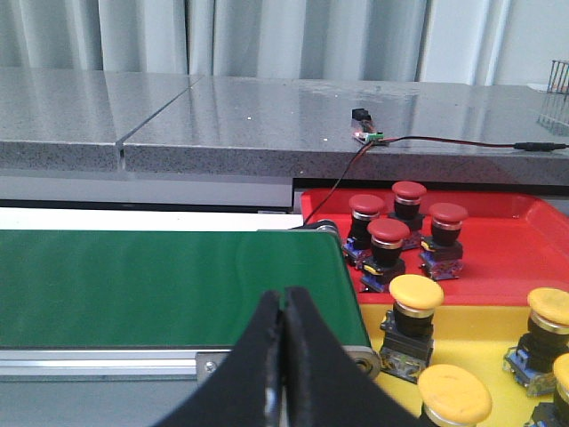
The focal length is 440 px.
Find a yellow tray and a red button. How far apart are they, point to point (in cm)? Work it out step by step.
Yellow tray: pixel (473, 337), depth ~ 38.2 cm
Red button: pixel (364, 204), depth ~ 45.7 cm
Offset in the image plane ~ 13.9 cm
Depth offset = 45.7 - 38.2 = 7.5 cm
Distance = sqrt(offset in the image plane**2 + depth offset**2) = sqrt(13.9**2 + 7.5**2) = 15.8 cm
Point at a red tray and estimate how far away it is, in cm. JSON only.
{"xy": [514, 236], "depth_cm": 55.5}
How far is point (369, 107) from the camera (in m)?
0.826
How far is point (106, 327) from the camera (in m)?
0.287
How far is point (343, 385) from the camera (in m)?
0.071
